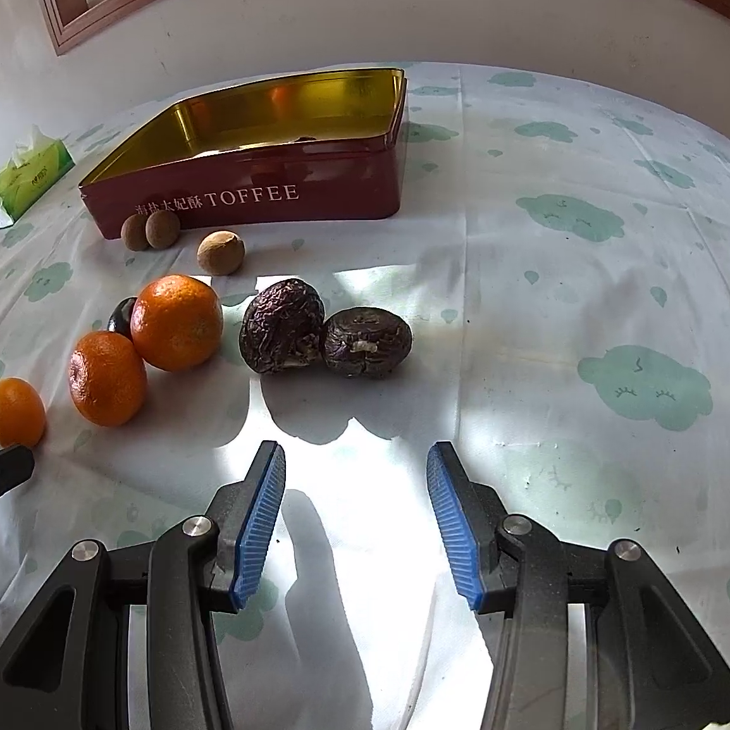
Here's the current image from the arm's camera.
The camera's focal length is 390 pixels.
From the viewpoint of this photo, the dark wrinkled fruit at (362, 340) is 14 centimetres away.
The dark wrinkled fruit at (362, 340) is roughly 3 centimetres across.
